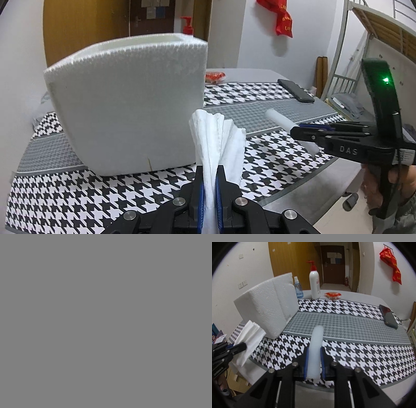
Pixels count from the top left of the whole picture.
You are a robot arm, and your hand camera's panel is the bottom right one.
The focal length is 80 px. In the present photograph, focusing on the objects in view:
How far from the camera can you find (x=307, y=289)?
1.647 meters

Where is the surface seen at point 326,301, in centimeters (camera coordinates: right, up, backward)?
(5.8, 12.8, -35.0)

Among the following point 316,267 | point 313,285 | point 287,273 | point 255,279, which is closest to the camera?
point 287,273

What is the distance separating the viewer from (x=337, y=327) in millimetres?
228

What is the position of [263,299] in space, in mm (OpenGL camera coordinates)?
(-111, 64, -138)

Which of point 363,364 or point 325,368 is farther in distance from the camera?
point 363,364

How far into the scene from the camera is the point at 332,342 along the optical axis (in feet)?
0.640

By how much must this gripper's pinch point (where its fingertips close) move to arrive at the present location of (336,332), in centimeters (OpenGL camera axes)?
(6.2, 2.6, -8.7)

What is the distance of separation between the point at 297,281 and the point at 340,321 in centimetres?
30.8

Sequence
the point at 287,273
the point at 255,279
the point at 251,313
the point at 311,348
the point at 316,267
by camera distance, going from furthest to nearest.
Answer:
the point at 316,267 → the point at 255,279 → the point at 287,273 → the point at 251,313 → the point at 311,348

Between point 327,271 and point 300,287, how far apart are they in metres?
3.542

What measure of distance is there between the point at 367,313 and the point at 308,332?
253 mm

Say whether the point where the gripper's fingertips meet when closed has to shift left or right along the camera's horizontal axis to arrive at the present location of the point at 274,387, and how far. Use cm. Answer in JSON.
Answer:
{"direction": "left", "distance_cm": 3.8}

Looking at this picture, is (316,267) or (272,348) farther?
(316,267)

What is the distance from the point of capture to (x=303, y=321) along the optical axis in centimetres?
26.4

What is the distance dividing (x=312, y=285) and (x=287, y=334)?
0.249m

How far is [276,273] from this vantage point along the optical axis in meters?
1.159

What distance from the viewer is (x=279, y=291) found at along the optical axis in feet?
0.589

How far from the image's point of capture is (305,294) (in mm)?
444

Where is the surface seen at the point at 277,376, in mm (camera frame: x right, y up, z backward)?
(-37, -48, -63)

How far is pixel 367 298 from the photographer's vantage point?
0.370 meters

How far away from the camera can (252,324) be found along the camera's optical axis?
127mm

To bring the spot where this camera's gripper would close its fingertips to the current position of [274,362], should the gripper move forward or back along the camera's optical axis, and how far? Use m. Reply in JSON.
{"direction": "forward", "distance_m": 0.038}

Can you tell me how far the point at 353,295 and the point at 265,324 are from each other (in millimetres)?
462

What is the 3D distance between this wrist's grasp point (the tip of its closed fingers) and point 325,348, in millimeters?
62

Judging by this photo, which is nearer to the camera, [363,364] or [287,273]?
[363,364]

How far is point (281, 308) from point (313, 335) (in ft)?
0.425
